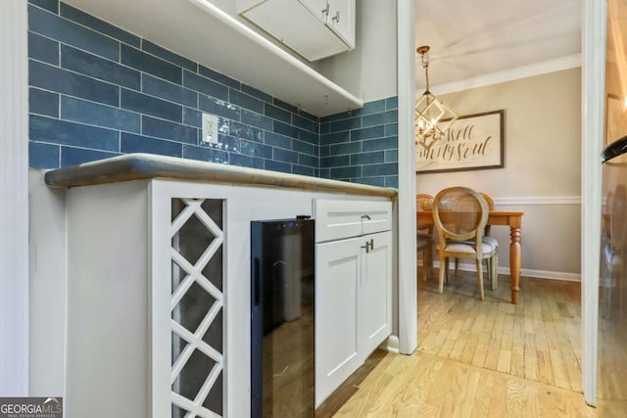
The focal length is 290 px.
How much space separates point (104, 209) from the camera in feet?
2.37

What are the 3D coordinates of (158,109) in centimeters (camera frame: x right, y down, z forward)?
(-60, -39, 114)

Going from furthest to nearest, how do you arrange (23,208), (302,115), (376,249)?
(302,115), (376,249), (23,208)

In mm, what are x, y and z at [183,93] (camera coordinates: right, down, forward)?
(-541, -482, 1227)

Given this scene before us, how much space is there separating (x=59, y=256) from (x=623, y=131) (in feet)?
5.33

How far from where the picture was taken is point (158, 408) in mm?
612

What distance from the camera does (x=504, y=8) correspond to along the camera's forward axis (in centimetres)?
236

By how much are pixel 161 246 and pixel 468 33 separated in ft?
10.4

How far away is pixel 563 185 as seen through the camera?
3.17 meters

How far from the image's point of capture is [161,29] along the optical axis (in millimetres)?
1062

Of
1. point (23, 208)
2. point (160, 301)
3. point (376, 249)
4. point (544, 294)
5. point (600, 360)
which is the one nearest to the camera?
point (160, 301)

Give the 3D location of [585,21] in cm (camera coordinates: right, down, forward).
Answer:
(116, -80, 125)

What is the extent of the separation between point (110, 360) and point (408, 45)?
1871mm

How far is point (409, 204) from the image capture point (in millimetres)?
1654

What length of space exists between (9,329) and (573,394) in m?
2.06

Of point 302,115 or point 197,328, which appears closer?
point 197,328

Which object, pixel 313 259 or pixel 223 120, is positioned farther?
pixel 223 120

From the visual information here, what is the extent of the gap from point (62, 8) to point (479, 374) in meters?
2.20

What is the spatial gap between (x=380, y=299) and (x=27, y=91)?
1.57 m

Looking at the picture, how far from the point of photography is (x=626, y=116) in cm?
80

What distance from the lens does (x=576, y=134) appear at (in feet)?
10.2

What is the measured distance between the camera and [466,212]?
2.58m
